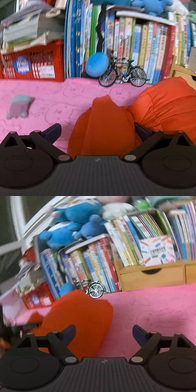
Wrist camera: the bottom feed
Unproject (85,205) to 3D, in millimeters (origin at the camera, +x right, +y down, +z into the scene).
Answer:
(-53, -347, 342)

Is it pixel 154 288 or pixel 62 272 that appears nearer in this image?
pixel 154 288

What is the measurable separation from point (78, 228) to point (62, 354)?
0.494 m

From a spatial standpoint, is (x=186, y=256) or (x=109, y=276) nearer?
(x=186, y=256)

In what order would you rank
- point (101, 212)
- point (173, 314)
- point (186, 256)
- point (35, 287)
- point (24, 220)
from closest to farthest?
1. point (173, 314)
2. point (186, 256)
3. point (101, 212)
4. point (35, 287)
5. point (24, 220)

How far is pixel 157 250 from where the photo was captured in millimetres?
310

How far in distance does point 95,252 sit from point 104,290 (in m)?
0.165

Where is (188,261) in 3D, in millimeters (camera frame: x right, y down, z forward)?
(301, -117, 281)

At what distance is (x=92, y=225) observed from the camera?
389mm

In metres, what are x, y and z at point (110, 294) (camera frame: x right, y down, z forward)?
(0.051, 0.003, 0.454)

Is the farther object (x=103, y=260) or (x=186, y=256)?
(x=103, y=260)

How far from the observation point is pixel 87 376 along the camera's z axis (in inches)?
1.65

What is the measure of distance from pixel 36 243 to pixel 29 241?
1.386ft

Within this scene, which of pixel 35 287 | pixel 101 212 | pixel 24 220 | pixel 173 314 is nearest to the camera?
pixel 173 314

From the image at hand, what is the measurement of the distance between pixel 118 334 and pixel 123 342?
0.091ft

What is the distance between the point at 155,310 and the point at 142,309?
0.036 m

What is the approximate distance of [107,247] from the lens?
0.381 m

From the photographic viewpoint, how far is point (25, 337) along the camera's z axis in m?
0.075

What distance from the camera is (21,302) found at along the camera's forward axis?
2.302ft

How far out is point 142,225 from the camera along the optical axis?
351 millimetres

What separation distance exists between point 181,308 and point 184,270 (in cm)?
15.6

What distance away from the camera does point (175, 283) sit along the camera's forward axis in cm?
32.3

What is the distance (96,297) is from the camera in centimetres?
47.9
